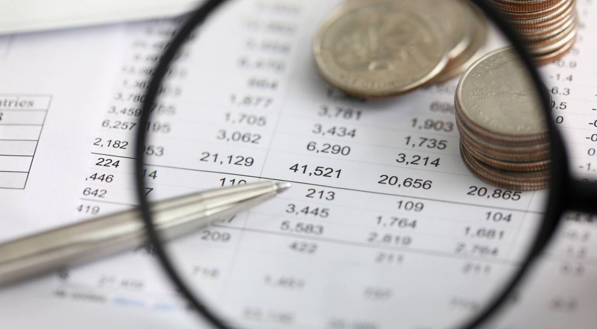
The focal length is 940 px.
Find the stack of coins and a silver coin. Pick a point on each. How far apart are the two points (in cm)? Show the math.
Stack of coins: pixel (502, 124), depth ≈ 18.8 cm
Silver coin: pixel (500, 98), depth ≈ 19.4 cm
Offset in the image plane ≈ 0.5 cm
Depth offset = 19.4 − 18.8 = 0.6 cm
Total distance = √(offset in the image plane² + depth offset²) = √(0.5² + 0.6²) = 0.8 cm
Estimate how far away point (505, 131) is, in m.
0.19
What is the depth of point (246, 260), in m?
0.19
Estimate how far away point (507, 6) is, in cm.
20.4
